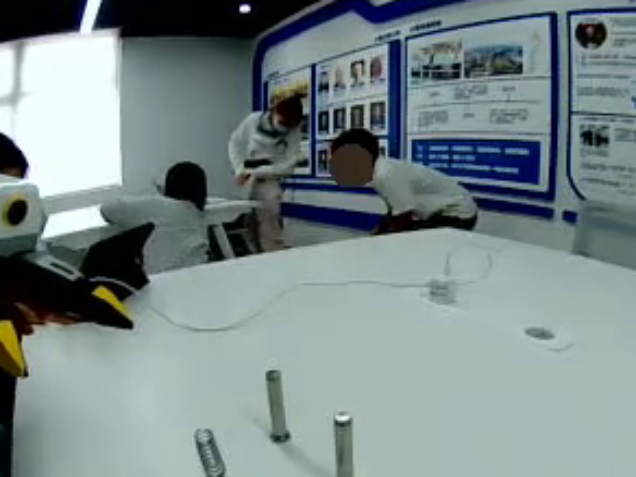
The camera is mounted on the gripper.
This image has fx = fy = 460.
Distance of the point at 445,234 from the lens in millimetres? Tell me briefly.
I'd say 1292 mm.
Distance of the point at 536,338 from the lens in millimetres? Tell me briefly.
I'd say 515 mm.
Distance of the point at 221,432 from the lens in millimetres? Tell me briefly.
I'd say 353 mm.
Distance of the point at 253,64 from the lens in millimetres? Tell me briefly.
I'd say 5038 mm.
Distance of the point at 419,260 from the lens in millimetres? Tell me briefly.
I'd say 959 mm.
